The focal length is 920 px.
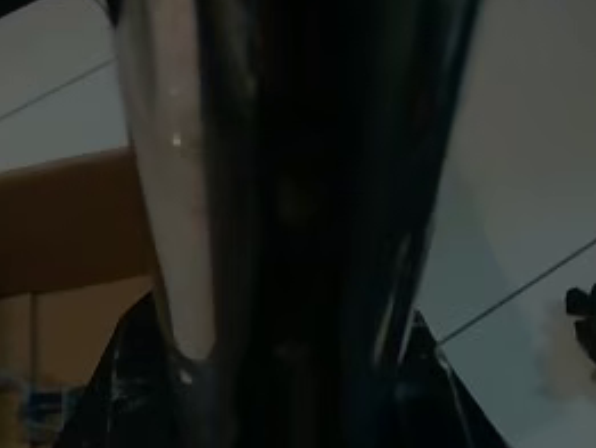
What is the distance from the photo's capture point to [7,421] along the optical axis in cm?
72.2

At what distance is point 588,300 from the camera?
73.6 cm

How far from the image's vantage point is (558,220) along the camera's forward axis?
0.811 metres

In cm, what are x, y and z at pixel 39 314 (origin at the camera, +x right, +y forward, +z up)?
(-22.9, 78.4, -8.1)

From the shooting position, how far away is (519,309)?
76.1cm

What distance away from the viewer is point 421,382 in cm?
7.6

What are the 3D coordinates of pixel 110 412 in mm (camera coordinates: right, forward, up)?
(-15, 71, -15)

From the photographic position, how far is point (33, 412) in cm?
70.4

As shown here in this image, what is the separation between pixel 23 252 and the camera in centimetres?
74.2

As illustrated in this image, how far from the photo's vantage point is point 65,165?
687mm

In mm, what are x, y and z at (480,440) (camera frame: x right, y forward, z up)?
(14, 72, -17)

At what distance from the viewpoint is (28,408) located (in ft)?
2.314
